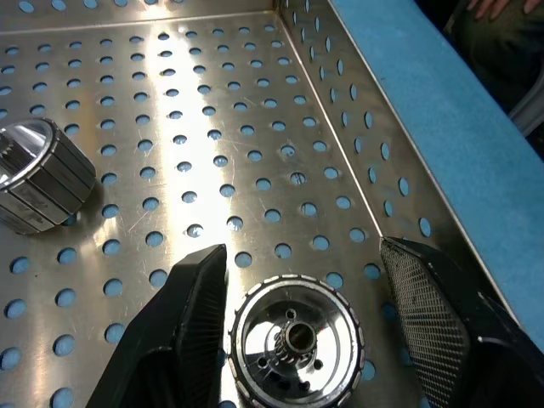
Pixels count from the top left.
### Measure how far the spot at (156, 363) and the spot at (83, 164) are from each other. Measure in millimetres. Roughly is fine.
Straight line: 88 mm.

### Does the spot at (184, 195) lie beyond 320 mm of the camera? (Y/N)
N

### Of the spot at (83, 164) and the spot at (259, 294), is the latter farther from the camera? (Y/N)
N

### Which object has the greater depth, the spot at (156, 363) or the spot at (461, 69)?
The spot at (461, 69) is the farther one.

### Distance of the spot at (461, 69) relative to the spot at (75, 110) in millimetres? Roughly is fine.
Estimated: 218 mm.

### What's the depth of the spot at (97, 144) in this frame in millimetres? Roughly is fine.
146 mm.

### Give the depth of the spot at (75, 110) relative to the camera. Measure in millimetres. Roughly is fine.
About 154 mm.

